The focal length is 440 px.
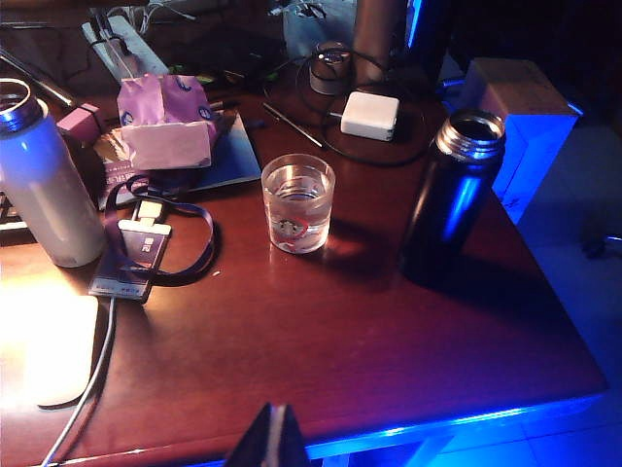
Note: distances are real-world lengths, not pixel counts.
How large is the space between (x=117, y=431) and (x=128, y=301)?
13.3cm

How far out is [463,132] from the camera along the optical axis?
375mm

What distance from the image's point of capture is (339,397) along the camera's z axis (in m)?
0.41

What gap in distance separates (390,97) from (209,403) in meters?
0.51

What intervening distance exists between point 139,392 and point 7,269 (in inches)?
8.70

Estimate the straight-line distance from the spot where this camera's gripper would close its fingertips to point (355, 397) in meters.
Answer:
0.34

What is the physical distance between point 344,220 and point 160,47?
50.3 cm

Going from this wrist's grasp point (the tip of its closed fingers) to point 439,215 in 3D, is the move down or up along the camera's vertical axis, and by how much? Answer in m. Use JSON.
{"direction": "up", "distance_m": 0.056}

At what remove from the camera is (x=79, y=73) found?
0.74m

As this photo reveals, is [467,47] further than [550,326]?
Yes

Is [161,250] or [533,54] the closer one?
[161,250]

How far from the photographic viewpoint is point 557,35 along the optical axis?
2.06 meters

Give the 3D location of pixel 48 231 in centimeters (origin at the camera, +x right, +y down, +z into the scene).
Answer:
(-27.2, -0.4, 44.6)

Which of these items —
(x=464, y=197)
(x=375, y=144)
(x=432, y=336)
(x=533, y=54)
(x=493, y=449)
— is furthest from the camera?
(x=533, y=54)

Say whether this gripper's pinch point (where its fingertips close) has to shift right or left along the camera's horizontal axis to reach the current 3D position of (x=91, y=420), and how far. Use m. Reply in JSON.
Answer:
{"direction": "left", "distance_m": 0.189}

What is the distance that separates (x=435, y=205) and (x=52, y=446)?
1.287 feet

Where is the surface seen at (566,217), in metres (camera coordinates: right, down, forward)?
(0.993, -0.069, 1.785)

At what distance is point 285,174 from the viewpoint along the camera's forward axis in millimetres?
490

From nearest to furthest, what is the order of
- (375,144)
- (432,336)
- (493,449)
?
1. (432,336)
2. (375,144)
3. (493,449)

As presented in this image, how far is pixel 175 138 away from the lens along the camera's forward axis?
0.53m

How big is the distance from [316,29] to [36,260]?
0.54 m

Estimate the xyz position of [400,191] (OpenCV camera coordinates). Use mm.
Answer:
(110, -59, 595)

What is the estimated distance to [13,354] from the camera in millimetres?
422

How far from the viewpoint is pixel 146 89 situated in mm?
553

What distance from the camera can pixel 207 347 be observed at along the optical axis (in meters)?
0.44

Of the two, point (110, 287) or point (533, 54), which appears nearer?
point (110, 287)

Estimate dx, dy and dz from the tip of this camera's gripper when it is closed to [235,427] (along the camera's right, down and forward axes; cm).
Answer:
(-6.4, 13.2, 29.5)
